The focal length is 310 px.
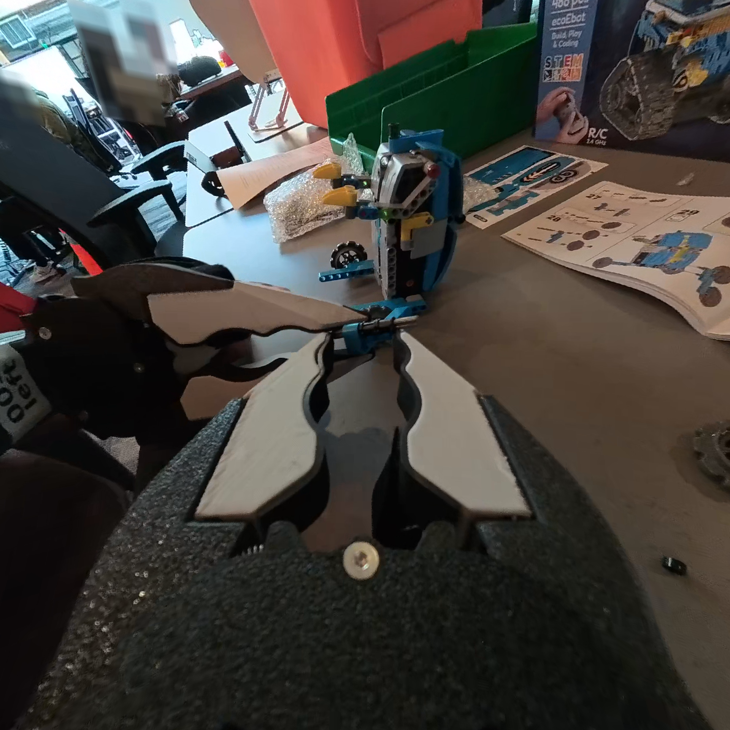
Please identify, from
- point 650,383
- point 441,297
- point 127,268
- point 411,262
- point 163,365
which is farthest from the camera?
point 441,297

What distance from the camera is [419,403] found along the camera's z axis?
9.1cm

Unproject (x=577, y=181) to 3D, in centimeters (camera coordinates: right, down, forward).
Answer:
(23.9, -20.7, 34.5)

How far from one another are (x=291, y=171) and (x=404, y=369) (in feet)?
1.959

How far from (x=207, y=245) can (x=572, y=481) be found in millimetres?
585

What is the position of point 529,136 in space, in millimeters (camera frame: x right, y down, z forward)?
(240, -333, 446)

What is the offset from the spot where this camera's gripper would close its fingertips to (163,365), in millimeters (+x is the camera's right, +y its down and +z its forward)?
(-103, 16, 6)

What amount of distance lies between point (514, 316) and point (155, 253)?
1.086m

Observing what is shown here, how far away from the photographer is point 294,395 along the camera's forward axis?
0.094m

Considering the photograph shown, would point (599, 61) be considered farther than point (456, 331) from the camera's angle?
Yes

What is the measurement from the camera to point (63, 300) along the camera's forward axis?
13.8 centimetres

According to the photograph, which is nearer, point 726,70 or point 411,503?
point 411,503

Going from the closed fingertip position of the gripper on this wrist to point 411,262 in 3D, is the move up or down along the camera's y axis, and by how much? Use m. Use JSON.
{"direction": "up", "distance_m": 0.070}

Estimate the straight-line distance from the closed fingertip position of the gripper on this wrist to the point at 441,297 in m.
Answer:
0.162

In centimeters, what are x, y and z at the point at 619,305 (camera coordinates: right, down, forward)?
(19.1, -4.5, 23.0)

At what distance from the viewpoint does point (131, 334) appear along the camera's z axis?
14.4cm

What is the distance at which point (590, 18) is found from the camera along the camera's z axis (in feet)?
1.020

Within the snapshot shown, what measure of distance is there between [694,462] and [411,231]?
0.213 meters

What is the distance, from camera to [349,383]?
0.829ft

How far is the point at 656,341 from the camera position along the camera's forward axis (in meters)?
0.205

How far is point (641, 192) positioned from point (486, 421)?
0.366m

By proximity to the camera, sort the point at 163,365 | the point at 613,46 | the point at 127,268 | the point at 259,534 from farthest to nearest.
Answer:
the point at 613,46 → the point at 163,365 → the point at 127,268 → the point at 259,534

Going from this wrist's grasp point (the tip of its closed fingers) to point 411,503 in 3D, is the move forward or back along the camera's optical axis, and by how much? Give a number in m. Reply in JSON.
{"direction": "back", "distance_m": 0.079}

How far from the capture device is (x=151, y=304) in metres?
0.141

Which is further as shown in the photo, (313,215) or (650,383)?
(313,215)

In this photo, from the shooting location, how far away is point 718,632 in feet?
0.403

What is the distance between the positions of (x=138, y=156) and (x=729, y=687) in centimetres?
495.3
